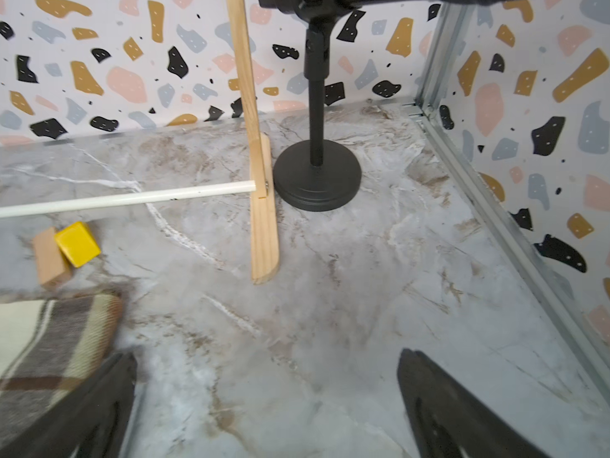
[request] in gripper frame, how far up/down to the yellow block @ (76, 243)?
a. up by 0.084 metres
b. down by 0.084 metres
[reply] b.
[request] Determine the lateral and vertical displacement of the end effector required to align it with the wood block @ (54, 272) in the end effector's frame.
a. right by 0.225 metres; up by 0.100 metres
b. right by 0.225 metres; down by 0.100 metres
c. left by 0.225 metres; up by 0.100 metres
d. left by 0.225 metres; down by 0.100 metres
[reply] d.
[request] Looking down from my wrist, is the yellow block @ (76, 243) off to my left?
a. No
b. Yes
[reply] b.
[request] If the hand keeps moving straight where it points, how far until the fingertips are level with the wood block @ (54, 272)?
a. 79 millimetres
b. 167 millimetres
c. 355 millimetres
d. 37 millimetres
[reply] b.
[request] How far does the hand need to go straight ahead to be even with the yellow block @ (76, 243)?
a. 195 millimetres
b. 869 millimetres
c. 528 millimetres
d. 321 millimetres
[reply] a.
